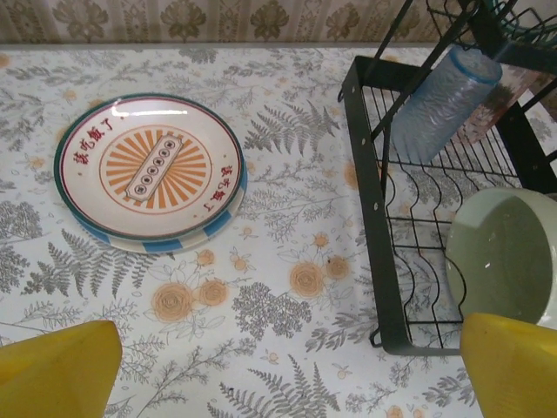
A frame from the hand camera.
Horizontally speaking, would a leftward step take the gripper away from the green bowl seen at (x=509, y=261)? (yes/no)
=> Yes.
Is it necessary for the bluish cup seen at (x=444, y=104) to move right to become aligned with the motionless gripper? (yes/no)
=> No.
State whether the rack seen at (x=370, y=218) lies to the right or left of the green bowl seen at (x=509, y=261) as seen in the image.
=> Left.
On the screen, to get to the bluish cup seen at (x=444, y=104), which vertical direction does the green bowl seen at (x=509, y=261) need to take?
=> Up.
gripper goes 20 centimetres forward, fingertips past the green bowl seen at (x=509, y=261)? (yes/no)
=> No.
